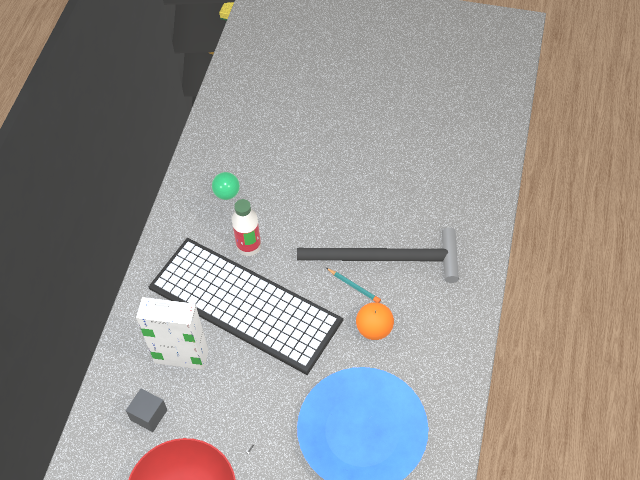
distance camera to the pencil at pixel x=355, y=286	1.79 meters
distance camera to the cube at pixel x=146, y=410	1.62 meters
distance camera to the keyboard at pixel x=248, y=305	1.76 meters
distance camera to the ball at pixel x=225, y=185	1.87 meters
